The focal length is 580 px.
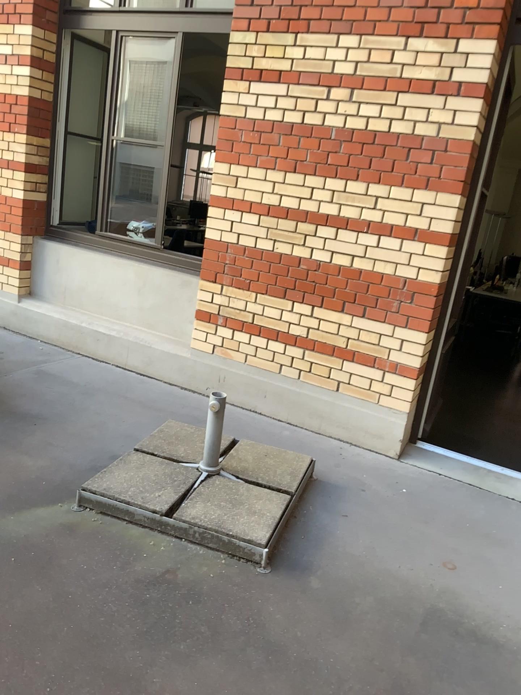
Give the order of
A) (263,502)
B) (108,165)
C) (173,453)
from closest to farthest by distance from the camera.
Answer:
(263,502), (173,453), (108,165)

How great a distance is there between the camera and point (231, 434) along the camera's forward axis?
3.51 metres

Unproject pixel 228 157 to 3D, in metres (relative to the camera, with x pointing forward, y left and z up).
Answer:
(3.70, 0.22, 1.20)

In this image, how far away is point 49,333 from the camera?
4.55 m

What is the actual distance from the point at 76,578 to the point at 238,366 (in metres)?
2.01

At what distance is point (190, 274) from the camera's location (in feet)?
13.4

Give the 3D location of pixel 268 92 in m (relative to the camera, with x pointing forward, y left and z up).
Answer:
(3.50, -0.04, 1.53)

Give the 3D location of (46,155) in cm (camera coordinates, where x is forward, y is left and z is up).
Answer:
(459, 171, 151)

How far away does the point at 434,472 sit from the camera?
11.1 feet

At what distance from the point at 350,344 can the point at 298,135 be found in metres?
1.29

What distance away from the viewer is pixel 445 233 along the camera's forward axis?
124 inches

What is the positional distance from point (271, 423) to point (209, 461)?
972mm

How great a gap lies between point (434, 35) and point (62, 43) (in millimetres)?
2915

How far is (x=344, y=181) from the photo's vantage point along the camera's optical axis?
3361 millimetres

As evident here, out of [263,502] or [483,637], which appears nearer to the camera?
[483,637]

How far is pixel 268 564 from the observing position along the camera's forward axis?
7.58 feet

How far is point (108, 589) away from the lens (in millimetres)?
2037

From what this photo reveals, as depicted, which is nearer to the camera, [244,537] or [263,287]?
[244,537]

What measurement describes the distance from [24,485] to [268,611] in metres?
1.25

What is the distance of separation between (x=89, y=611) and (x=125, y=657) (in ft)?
0.76

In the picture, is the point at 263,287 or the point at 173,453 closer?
the point at 173,453

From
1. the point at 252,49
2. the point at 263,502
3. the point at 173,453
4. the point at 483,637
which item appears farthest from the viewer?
the point at 252,49

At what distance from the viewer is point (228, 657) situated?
6.00 feet
